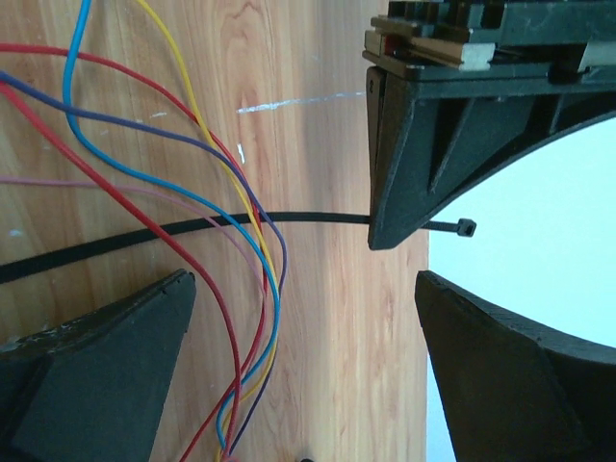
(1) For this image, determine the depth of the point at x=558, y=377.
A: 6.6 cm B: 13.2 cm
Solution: A
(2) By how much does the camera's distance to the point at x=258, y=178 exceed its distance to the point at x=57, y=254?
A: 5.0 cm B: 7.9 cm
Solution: B
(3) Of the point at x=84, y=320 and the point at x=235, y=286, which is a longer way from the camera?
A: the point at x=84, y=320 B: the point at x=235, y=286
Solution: B
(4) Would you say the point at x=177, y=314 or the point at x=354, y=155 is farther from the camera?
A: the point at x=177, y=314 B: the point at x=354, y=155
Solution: B
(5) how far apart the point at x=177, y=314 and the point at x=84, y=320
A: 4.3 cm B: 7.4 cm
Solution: A
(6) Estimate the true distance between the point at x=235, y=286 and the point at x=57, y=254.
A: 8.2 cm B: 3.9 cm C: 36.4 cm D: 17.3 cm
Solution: A
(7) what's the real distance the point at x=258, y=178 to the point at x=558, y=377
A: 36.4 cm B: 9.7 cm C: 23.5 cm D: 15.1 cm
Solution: D
